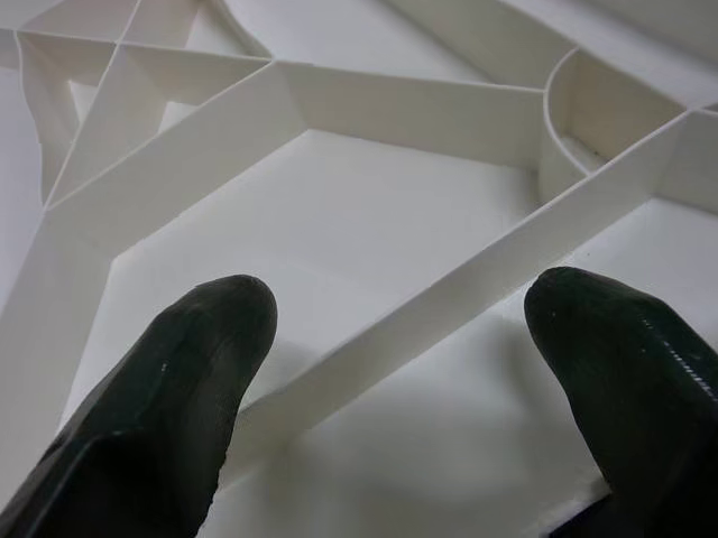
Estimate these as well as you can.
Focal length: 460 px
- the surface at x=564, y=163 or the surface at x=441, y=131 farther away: the surface at x=441, y=131
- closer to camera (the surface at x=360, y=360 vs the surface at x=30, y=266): the surface at x=360, y=360
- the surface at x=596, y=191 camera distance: 11.3 cm
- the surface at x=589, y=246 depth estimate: 12.3 cm
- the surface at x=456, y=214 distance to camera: 14.5 cm
